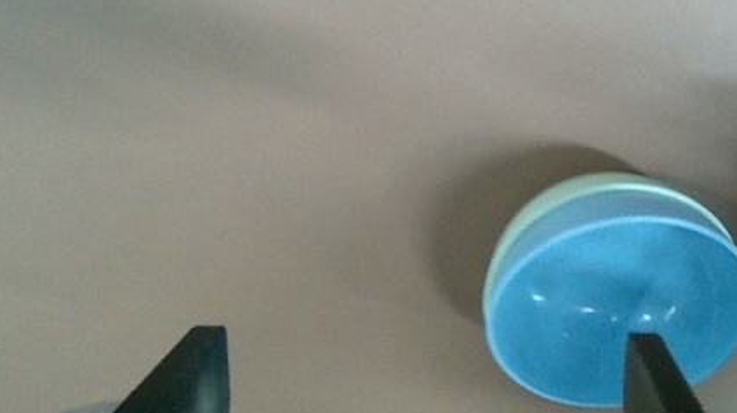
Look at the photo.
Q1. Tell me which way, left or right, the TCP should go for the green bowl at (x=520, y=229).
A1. right

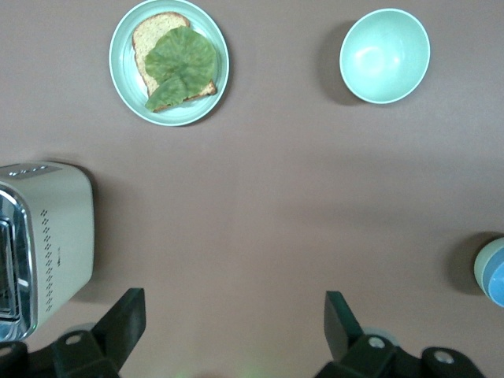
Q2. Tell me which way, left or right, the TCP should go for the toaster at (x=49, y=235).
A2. left

